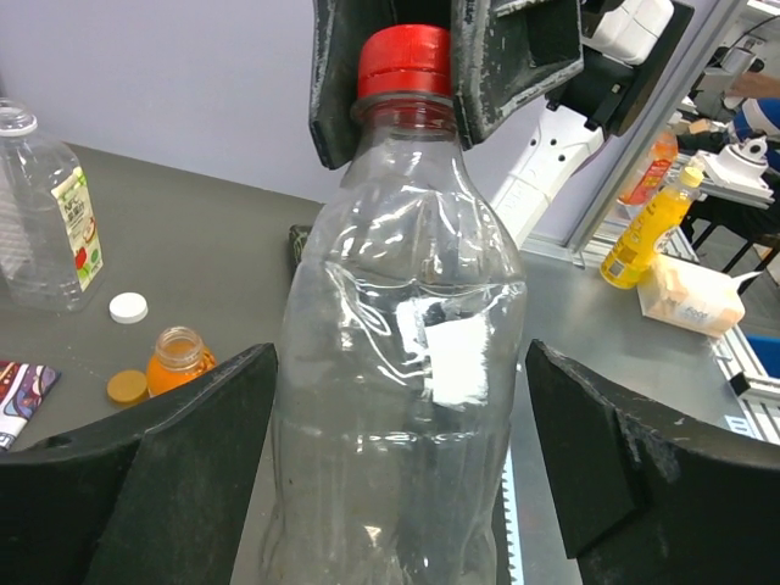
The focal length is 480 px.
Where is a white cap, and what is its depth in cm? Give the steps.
Location: (128, 307)
Edge pixels: (109, 308), (146, 308)
Span in the image = 146 - 109 = 37 px
True span ≈ 4.2 cm
Depth = focal length * true span / span in the image = 480 * 4.2 / 37 = 54.5 cm
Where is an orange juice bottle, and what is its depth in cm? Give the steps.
Location: (646, 237)
Edge pixels: (611, 283), (697, 168)
Span in the image = sqrt((697 - 611)^2 + (283 - 168)^2) = 144 px
True span ≈ 22.5 cm
Depth = focal length * true span / span in the image = 480 * 22.5 / 144 = 75.0 cm
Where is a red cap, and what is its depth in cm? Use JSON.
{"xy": [405, 57], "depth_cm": 11.0}
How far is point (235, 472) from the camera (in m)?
0.118
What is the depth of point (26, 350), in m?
0.506
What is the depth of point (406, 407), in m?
0.096
